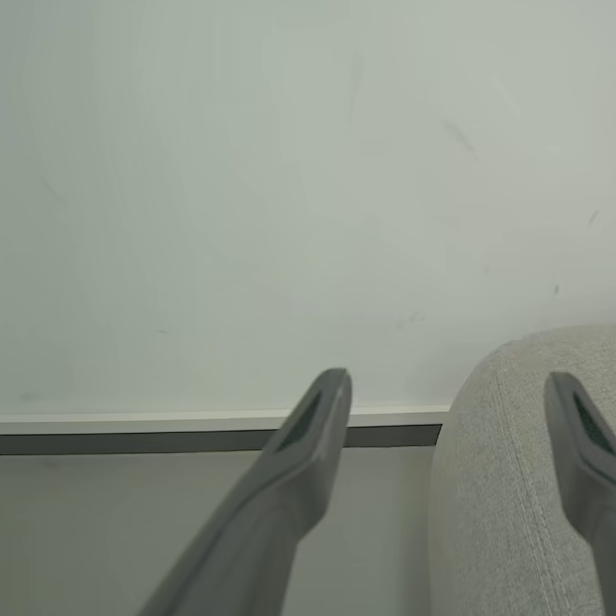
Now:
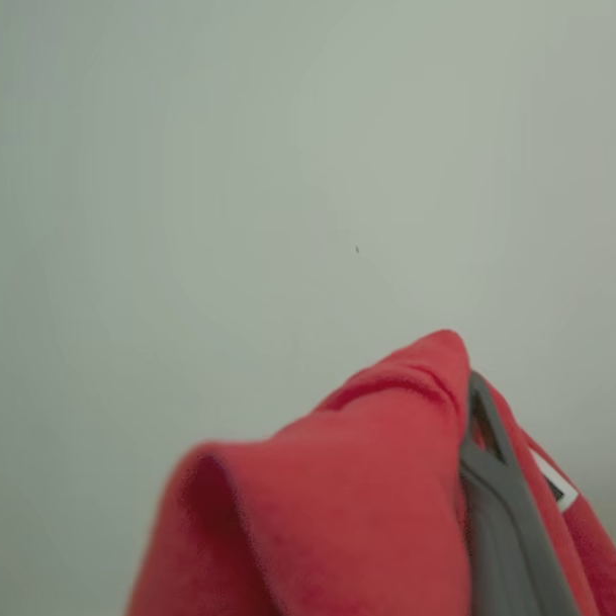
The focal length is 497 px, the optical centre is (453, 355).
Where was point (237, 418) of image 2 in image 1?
[271, 171]
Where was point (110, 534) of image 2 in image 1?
[125, 303]
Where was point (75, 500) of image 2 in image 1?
[79, 258]
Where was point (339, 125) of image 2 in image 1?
out of view
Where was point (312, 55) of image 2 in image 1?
out of view
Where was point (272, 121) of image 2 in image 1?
out of view
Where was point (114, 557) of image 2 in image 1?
[132, 331]
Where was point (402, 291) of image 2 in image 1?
[504, 2]
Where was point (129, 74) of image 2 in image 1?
out of view
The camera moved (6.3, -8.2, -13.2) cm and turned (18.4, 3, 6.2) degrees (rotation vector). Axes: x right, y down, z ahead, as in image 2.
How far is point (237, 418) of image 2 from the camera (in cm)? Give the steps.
In image 1: (271, 171)
Lens distortion: small
Corrected for the turn = (271, 171) rotated by (-18.4, -3, -6.2) degrees = (242, 357)
Parallax in y = 357 - 418 = -61 px
Pixels from centre = 357 - 355 = 2 px
Depth = (focal length × move down - pixels from centre × move ahead) / parallax = (497 × (-8.2) - 2 × (-13.2)) / (-61) = (-4075.4 - (-26.4)) / (-61) = -4049 / (-61) = 66.4 cm
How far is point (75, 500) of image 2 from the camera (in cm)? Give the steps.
In image 1: (79, 258)
Lens distortion: too large to triangulate
Depth ≈ 64.4 cm
